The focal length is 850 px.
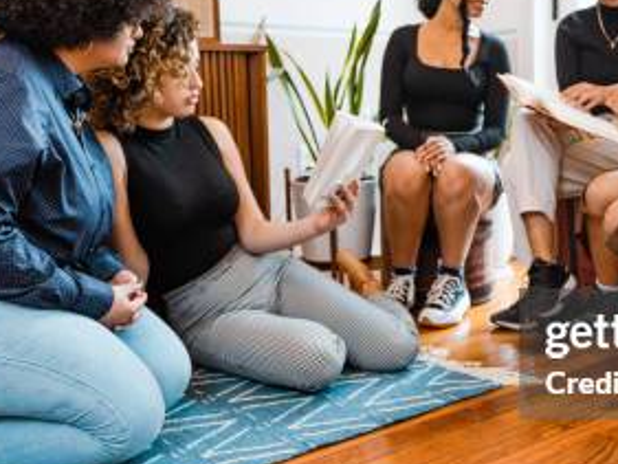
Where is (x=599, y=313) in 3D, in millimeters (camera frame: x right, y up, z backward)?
(743, -209, -2109)

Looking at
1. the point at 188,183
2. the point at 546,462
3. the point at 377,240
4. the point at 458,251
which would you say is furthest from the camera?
the point at 377,240

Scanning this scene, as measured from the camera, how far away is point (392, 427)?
169 cm

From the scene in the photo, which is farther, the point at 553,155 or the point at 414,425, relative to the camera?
the point at 553,155

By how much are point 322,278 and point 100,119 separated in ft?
2.06

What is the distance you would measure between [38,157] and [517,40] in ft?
8.36

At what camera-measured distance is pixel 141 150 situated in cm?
188

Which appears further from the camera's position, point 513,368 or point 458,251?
point 458,251

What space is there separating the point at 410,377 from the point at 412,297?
0.59 metres

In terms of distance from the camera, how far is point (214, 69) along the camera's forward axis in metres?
2.30

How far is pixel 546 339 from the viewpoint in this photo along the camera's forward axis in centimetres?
220

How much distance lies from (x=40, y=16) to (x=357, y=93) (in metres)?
1.70

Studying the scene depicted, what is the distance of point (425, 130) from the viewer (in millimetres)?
2648

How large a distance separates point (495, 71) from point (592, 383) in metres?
1.16

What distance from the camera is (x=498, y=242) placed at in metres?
2.70

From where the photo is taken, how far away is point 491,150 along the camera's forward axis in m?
2.65

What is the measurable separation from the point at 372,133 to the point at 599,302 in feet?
2.53

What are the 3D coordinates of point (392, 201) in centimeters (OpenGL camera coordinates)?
(25, 9, -251)

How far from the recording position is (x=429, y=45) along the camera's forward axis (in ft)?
8.67

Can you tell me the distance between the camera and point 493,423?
167cm

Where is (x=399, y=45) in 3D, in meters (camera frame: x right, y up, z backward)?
(0.29, 0.60, -2.68)

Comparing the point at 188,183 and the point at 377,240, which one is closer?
the point at 188,183

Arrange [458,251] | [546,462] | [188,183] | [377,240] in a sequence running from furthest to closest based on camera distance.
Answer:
[377,240] > [458,251] > [188,183] > [546,462]
